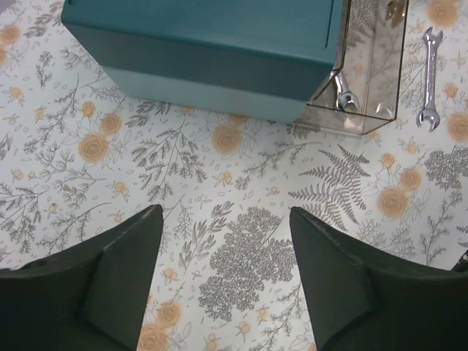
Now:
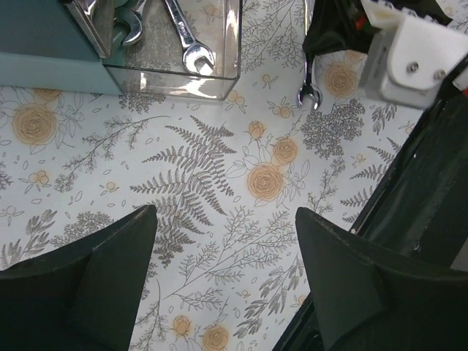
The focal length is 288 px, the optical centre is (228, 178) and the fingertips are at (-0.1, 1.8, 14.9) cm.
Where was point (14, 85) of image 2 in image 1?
[219, 110]
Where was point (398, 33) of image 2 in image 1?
out of view
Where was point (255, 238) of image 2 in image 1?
[380, 247]
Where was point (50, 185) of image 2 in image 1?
[232, 183]
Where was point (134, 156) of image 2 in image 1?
[293, 169]
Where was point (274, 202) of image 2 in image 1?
[398, 219]
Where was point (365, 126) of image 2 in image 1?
out of view
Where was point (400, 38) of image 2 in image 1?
out of view
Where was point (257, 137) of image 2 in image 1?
[387, 166]
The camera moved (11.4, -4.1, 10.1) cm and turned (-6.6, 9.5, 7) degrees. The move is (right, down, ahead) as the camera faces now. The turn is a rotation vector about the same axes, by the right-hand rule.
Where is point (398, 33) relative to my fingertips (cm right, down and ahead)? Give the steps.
Same point in image 1: out of view, so can't triangulate
Estimated depth ≈ 15.9 cm
Right of the camera ≈ 9.6 cm
Down from the camera ≈ -8.1 cm
From the fingertips = (right, down, depth) − fingertips = (9.6, -8.1, 15.9) − (-0.1, 1.8, 14.9) = (9.7, -9.9, 1.0) cm
Is that point where the fingertips would close? no
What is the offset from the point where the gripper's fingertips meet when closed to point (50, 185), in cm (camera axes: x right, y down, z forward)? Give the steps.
Same point in image 1: (232, 183)
Lens distortion: small
Corrected for the turn = (232, 183) rotated by (6.6, -9.5, -7) degrees = (182, 152)
Parallax in x = 182 − 50 = 132 px
Pixels from centre = 182 − 228 = -46 px
Depth = (focal length × move right − pixels from centre × move ahead) / parallax = (288 × 11.4 − (-46) × 10.1) / 132 = (3283.2 − (-464.6)) / 132 = 3747.8 / 132 = 28.4 cm
Right of the camera ≈ -17.8 cm
Down from the camera ≈ 0.7 cm
From the fingertips = (right, down, depth) − fingertips = (-17.8, 0.7, 28.4) − (-0.1, 1.8, 14.9) = (-17.7, -1.1, 13.5) cm
Is that point where the fingertips would close? no
